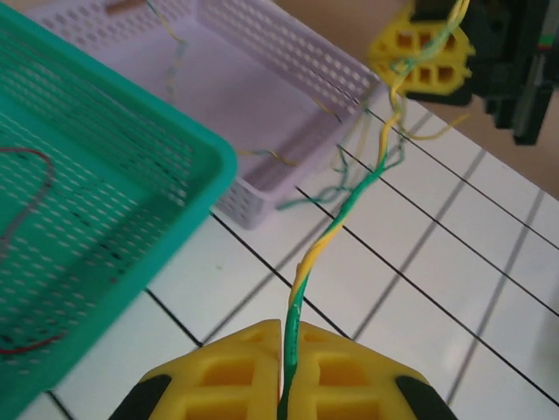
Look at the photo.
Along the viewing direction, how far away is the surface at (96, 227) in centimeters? approx. 33.3 centimetres
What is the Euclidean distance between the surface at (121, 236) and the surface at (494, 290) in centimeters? approx. 41.3 centimetres
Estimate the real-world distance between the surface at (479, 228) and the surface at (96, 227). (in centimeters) approx. 45.1 centimetres
